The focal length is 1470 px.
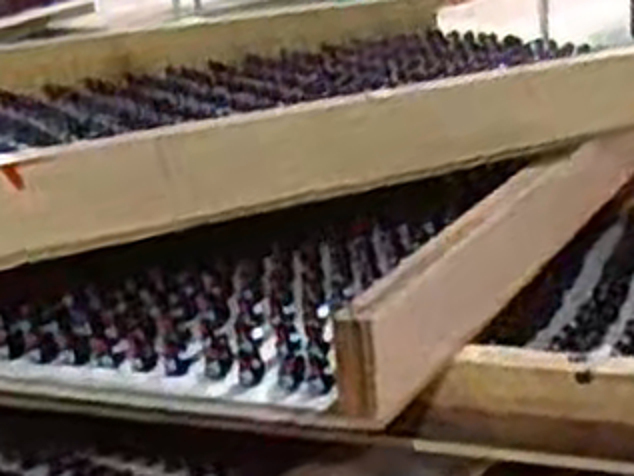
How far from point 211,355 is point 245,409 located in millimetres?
44

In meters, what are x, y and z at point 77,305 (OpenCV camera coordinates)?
(-0.114, 0.032, 0.704)

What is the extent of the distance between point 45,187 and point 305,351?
14.4 centimetres

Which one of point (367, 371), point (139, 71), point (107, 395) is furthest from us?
point (139, 71)

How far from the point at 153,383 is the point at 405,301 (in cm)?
11.5

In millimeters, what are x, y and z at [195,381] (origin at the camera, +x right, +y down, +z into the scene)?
(-51, 60, 617)

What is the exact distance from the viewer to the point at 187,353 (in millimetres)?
641

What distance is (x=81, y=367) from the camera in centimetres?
64.3

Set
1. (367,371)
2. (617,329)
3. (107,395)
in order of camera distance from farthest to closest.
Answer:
(617,329) > (107,395) > (367,371)

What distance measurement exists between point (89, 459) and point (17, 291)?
0.306ft

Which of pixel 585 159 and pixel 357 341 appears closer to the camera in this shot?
pixel 357 341

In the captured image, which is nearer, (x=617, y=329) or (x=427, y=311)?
(x=427, y=311)

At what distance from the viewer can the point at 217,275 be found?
28.96 inches

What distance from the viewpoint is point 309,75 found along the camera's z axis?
1.06 m

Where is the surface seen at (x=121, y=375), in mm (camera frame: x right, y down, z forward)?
(-84, 59, 632)

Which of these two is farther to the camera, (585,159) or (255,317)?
(585,159)

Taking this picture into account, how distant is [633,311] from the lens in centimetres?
77.8

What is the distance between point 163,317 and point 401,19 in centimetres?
51.8

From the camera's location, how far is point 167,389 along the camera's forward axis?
0.62 meters

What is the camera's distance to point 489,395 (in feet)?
2.09

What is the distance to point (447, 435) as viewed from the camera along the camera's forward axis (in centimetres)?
65.2

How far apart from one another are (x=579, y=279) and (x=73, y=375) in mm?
326

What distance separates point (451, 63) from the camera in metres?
1.09
